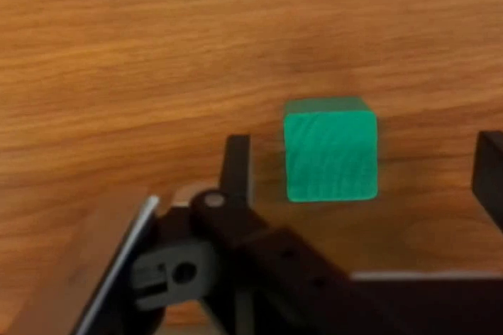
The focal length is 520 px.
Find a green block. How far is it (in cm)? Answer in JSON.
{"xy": [328, 124], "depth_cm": 16.9}
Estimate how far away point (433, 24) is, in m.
0.19
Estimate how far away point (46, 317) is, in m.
0.08
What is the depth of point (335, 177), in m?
0.17
